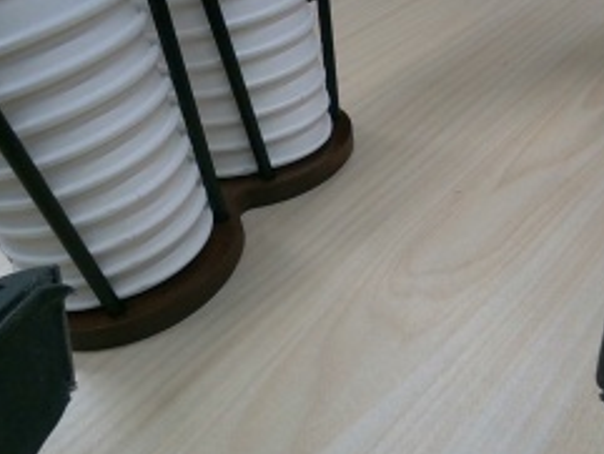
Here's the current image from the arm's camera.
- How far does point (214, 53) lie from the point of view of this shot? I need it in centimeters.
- Depth: 23.6 centimeters.
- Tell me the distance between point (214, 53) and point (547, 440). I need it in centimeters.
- Just about 19.1 centimeters.
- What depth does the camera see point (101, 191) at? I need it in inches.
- I'd estimate 7.3 inches.
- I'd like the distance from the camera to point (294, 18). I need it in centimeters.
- The depth is 24.8 centimeters.
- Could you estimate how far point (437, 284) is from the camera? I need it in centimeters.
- It's 20.5 centimeters away.
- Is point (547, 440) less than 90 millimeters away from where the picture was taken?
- No
